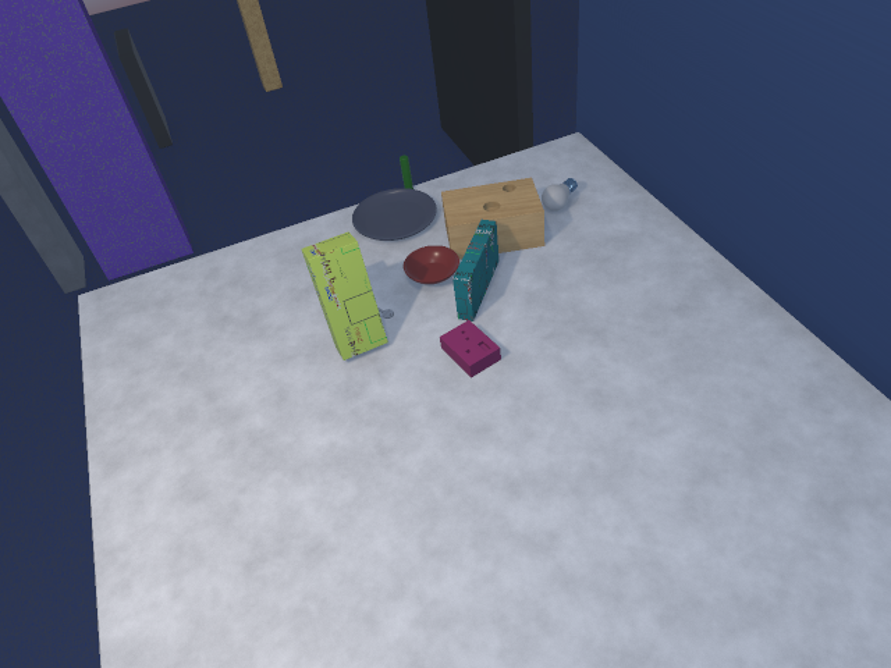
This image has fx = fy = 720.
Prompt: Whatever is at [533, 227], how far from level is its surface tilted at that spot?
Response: 90 degrees.

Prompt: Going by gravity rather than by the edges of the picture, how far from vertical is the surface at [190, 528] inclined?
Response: 90 degrees.

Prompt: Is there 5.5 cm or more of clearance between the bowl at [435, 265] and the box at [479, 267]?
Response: No.

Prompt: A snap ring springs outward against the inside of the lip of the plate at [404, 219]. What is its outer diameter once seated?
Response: 16.4 cm.

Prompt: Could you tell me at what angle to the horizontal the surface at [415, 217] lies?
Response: 1 degree.

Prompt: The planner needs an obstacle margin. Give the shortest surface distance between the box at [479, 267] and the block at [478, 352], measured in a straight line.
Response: 2.3 cm.

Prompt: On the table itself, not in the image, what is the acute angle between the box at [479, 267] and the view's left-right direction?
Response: 71 degrees.

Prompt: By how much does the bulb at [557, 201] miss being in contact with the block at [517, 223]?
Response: 1.8 cm.

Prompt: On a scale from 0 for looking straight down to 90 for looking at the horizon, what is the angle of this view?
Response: 45 degrees.

